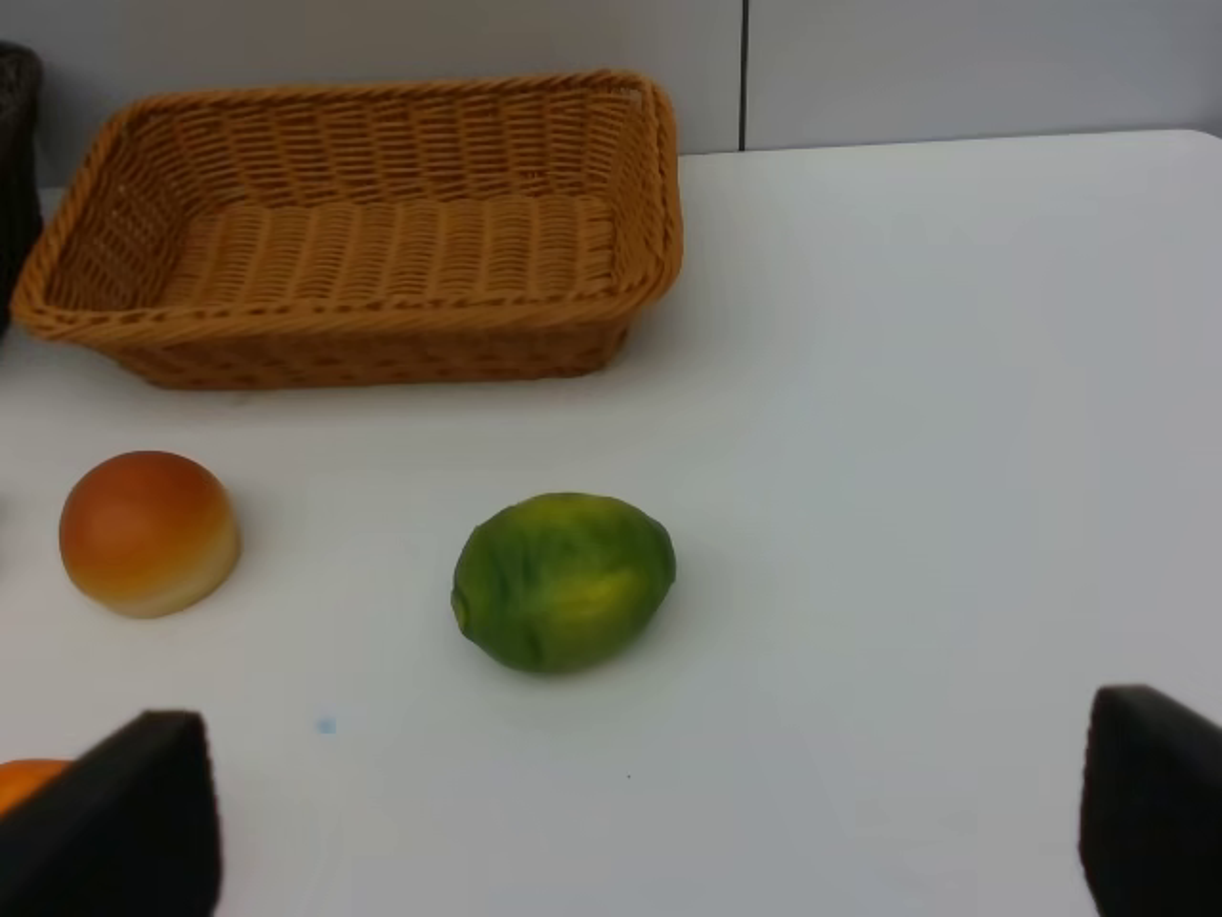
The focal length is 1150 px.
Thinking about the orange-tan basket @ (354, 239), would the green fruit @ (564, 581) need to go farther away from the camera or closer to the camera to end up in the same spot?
Farther
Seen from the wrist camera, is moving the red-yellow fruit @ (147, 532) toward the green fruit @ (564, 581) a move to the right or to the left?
Right
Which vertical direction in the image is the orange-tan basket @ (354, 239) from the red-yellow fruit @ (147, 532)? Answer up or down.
Up
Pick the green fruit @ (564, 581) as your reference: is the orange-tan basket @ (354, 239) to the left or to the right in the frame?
Left
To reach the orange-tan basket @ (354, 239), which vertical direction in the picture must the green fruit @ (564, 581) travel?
Up
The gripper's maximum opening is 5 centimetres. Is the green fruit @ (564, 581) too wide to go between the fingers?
Yes
